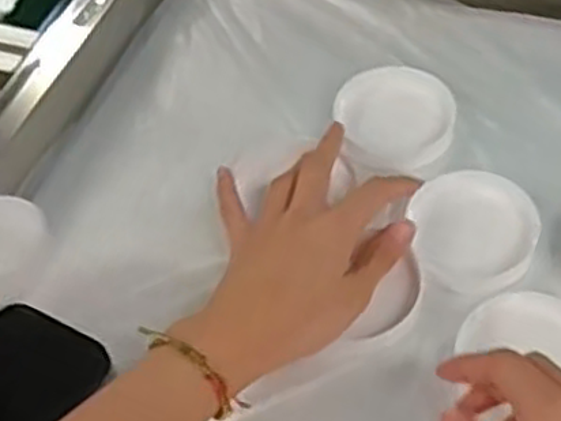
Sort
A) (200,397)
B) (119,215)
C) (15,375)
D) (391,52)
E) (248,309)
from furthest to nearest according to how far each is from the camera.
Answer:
(391,52) > (119,215) > (15,375) > (248,309) > (200,397)

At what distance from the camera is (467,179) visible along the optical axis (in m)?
0.517

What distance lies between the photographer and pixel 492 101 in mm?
567

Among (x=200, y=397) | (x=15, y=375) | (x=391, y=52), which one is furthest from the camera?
(x=391, y=52)

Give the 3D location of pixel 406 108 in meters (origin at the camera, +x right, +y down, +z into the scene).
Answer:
(0.082, -0.066, 0.558)

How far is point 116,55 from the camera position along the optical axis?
2.086 feet

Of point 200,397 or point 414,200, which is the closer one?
point 200,397

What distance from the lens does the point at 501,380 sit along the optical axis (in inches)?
14.00

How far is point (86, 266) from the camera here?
522mm

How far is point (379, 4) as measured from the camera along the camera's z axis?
0.640 m

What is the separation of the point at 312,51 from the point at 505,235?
20.2 centimetres

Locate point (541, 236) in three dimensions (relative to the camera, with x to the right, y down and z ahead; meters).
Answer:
(0.154, 0.015, 0.497)

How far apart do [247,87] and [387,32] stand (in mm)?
110

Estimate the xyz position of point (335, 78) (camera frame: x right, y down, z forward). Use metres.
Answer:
(0.038, -0.090, 0.590)

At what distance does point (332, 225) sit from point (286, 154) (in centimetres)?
9.9

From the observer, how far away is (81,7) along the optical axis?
2.022 feet

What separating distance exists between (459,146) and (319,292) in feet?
0.544

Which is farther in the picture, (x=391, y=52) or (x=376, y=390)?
(x=391, y=52)

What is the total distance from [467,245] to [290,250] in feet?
0.358

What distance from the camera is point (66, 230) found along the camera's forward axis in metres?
0.536

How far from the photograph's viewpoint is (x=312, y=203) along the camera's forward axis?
486 mm

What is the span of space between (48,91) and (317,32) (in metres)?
0.190
